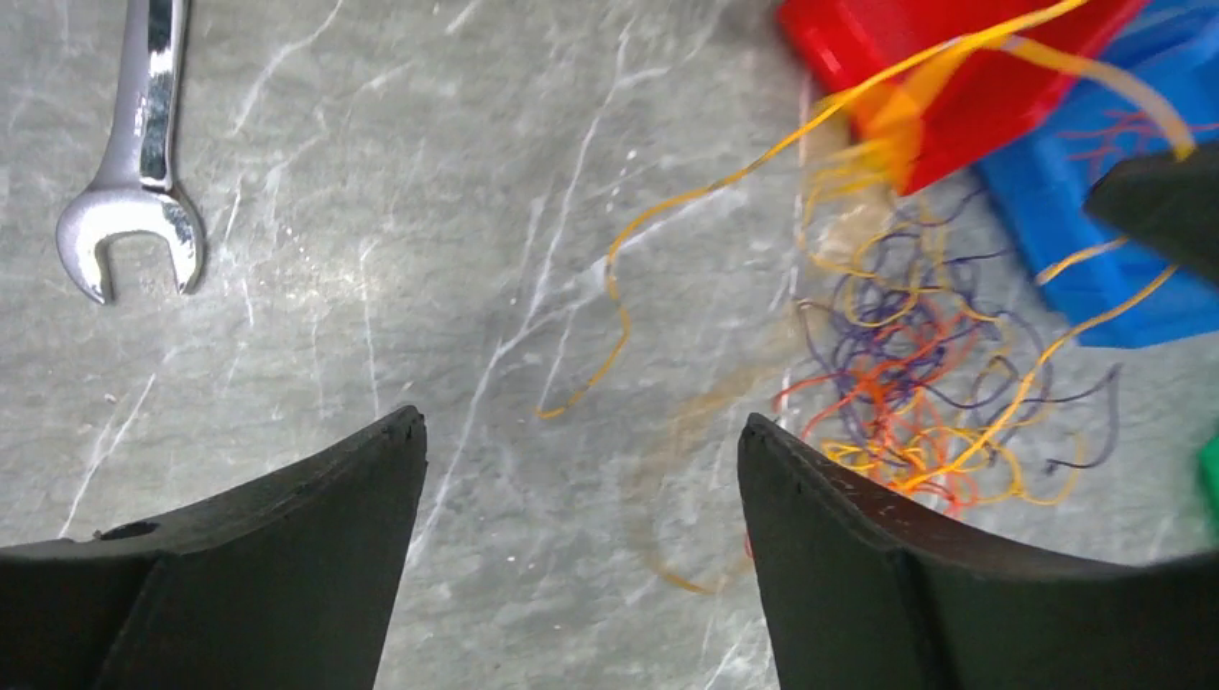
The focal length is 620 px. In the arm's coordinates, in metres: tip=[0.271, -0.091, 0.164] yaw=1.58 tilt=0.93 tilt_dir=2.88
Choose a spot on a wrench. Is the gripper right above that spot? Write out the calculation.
Wrench: pixel (132, 201)
Where the gripper would land: (486, 382)
Offset right in the image: about -0.140 m
Offset up in the image: about 0.073 m
Image right, in the arm's axes = (cos(yaw), sin(yaw)) = (cos(1.58), sin(1.58)) = (-0.009, 1.000)
Image up, in the arm's axes = (-sin(yaw), cos(yaw)) = (-1.000, -0.009)
Move = offset right * image right + offset up * image up = -0.140 * (-0.009, 1.000) + 0.073 * (-1.000, -0.009) = (-0.072, -0.141) m
New position = tip + move = (0.271, -0.091) + (-0.072, -0.141) = (0.199, -0.232) m
Length of the move = sqrt((-0.072)^2 + (-0.141)^2) = 0.158 m
Lined up (within 0.02 m)? 0.158 >= 0.02, so no
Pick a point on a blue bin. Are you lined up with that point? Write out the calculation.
Blue bin: pixel (1042, 171)
Where the gripper would land: (486, 382)
Offset right in the image: about 0.288 m
Offset up in the image: about 0.114 m
Image right, in the arm's axes = (cos(yaw), sin(yaw)) = (cos(1.58), sin(1.58)) = (-0.009, 1.000)
Image up, in the arm's axes = (-sin(yaw), cos(yaw)) = (-1.000, -0.009)
Move = offset right * image right + offset up * image up = 0.288 * (-0.009, 1.000) + 0.114 * (-1.000, -0.009) = (-0.117, 0.287) m
New position = tip + move = (0.271, -0.091) + (-0.117, 0.287) = (0.154, 0.196) m
Length of the move = sqrt((-0.117)^2 + 0.287^2) = 0.310 m
Lined up (within 0.02 m)? 0.310 >= 0.02, so no
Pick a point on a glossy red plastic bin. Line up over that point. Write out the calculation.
Glossy red plastic bin: pixel (853, 36)
Where the gripper would land: (486, 382)
Offset right in the image: about 0.169 m
Offset up in the image: about 0.170 m
Image right, in the arm's axes = (cos(yaw), sin(yaw)) = (cos(1.58), sin(1.58)) = (-0.009, 1.000)
Image up, in the arm's axes = (-sin(yaw), cos(yaw)) = (-1.000, -0.009)
Move = offset right * image right + offset up * image up = 0.169 * (-0.009, 1.000) + 0.170 * (-1.000, -0.009) = (-0.172, 0.167) m
New position = tip + move = (0.271, -0.091) + (-0.172, 0.167) = (0.099, 0.076) m
Length of the move = sqrt((-0.172)^2 + 0.167^2) = 0.240 m
Lined up to begin with (within 0.02 m)? 0.240 >= 0.02, so no
